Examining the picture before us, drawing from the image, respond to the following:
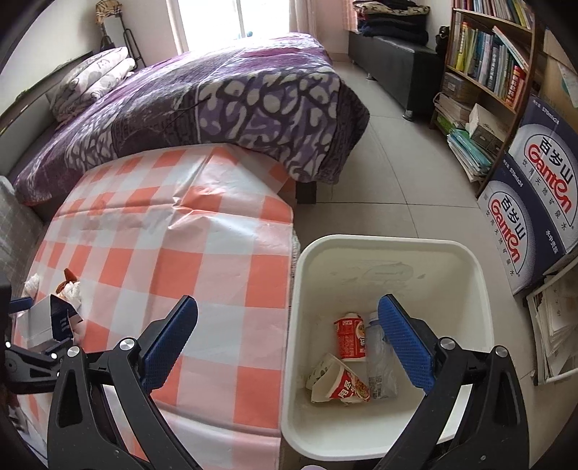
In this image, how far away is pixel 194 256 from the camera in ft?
0.751

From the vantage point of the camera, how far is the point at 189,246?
0.236 metres

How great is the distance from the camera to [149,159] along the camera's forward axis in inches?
14.12

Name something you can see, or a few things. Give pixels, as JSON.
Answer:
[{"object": "bin", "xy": [481, 289]}]

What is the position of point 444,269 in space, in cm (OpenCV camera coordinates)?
(20.4, 4.4, 23.8)

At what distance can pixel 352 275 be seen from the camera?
0.282m

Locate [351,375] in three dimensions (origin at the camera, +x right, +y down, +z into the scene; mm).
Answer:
(107, 237, 316)

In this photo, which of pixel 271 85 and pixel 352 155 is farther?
pixel 352 155

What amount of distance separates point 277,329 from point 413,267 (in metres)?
0.189

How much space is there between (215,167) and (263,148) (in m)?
0.118

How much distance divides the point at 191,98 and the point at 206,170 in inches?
7.40

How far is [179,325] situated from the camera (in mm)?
86

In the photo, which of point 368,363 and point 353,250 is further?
point 368,363

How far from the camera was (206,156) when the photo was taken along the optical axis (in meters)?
0.344

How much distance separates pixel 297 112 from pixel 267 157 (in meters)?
0.121

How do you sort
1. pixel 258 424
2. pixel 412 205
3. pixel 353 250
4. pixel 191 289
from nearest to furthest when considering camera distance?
pixel 258 424 → pixel 191 289 → pixel 353 250 → pixel 412 205

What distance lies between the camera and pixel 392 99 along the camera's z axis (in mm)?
1053

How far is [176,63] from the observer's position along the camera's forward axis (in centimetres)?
75.5
